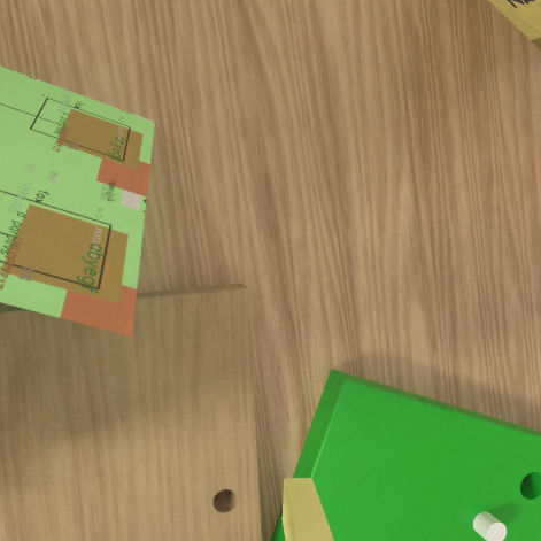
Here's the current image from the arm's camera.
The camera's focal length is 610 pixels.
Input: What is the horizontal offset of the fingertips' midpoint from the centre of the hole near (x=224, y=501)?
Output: 4.4 centimeters.
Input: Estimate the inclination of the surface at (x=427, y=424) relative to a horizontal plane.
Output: 0 degrees.
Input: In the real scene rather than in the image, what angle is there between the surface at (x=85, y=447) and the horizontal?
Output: 0 degrees.
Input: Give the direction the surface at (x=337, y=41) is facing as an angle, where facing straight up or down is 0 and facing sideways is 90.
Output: 0 degrees.
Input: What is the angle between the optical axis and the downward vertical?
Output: 19 degrees.
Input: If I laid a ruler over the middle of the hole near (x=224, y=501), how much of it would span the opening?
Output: 0.9 centimeters.
